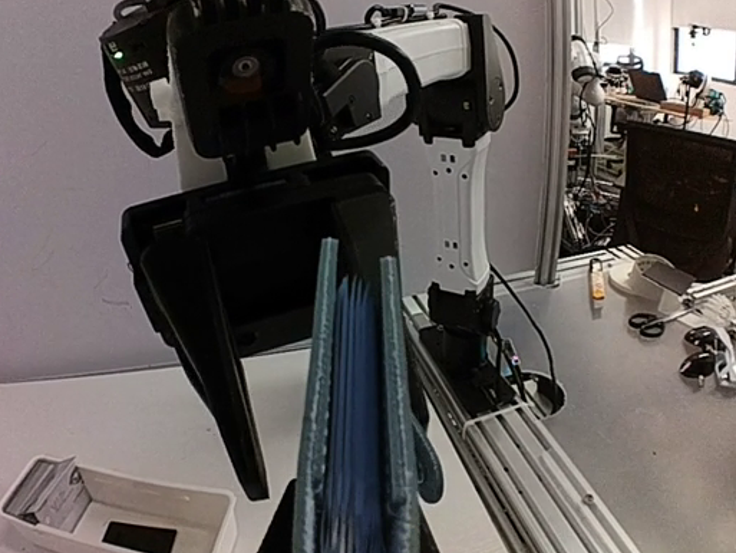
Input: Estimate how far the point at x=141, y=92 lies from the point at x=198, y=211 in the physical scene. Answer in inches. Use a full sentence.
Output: The point at x=198, y=211 and the point at x=141, y=92 sit about 3.2 inches from each other.
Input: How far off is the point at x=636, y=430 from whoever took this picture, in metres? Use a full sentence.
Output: The estimated depth of the point at x=636, y=430 from the camera is 0.541 metres.
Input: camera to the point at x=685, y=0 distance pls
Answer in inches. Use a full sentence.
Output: Relative to the camera, the point at x=685, y=0 sits at a depth of 153.8 inches.
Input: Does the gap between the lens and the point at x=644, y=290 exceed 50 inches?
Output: No
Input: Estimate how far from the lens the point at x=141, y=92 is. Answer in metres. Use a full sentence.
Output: The depth of the point at x=141, y=92 is 0.189 metres.
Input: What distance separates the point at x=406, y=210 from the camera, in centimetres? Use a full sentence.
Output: The distance from the camera to the point at x=406, y=210 is 75.5 centimetres.
